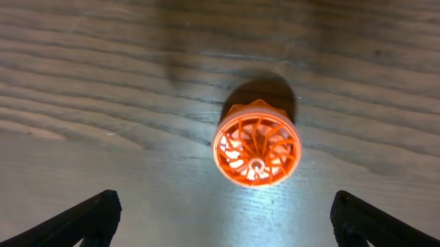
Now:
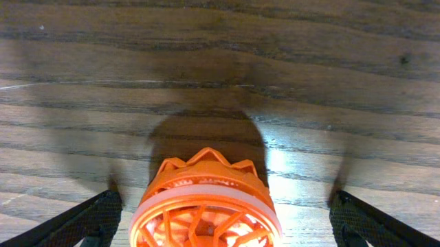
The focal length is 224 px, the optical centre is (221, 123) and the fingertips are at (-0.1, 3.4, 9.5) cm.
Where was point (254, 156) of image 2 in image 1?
[287, 107]
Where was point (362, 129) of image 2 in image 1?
[354, 94]
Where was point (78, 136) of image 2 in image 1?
[185, 86]
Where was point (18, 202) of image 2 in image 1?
[134, 129]
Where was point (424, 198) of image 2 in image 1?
[395, 150]
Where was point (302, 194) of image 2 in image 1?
[315, 139]
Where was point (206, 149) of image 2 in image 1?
[259, 99]
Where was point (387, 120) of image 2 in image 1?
[369, 90]
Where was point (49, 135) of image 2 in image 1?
[169, 84]
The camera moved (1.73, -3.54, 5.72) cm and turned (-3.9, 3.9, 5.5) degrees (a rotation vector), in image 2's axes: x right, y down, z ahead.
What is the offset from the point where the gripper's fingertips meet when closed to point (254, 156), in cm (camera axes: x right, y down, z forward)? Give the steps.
In image 1: (287, 107)
Lens distortion: small
Corrected for the turn = (287, 107) rotated by (3.9, -3.9, -5.5) degrees = (269, 87)
Shift in y = 87 - 156 = -69 px
Pixels from centre = 87 - 123 = -36 px
Depth = (focal length * move down - pixels from centre * move ahead) / shift = (224 * (-3.54) - (-36) * 5.72) / (-69) = (-792.96 - (-205.92)) / (-69) = -587.04 / (-69) = 8.5 cm
Right of the camera = (x - centre x) * depth / focal length = (254 - 221) * 8.5 / 224 = 1.3 cm
Down from the camera = (y - centre y) * depth / focal length = (156 - 123) * 8.5 / 224 = 1.3 cm
From the fingertips = (right, down, depth) - fingertips = (1.3, 1.3, 8.5) - (-0.1, 3.4, 9.5) = (1.4, -2.1, -1.0) cm
Would closing now pinch that exact spot? no
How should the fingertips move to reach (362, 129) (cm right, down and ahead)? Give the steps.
In image 1: (354, 94)
Lens distortion: small
Corrected for the turn = (354, 94) rotated by (3.9, -3.9, -5.5) degrees = (332, 68)
Shift in y = 68 - 129 = -61 px
Pixels from centre = 68 - 123 = -55 px
Depth = (focal length * move down - pixels from centre * move ahead) / shift = (224 * (-3.54) - (-55) * 5.72) / (-61) = (-792.96 - (-314.6)) / (-61) = -478.36 / (-61) = 7.8 cm
Right of the camera = (x - centre x) * depth / focal length = (362 - 221) * 7.8 / 224 = 4.9 cm
Down from the camera = (y - centre y) * depth / focal length = (129 - 123) * 7.8 / 224 = 0.2 cm
From the fingertips = (right, down, depth) - fingertips = (4.9, 0.2, 7.8) - (-0.1, 3.4, 9.5) = (5.0, -3.2, -1.7) cm
Would closing now pinch that exact spot? no
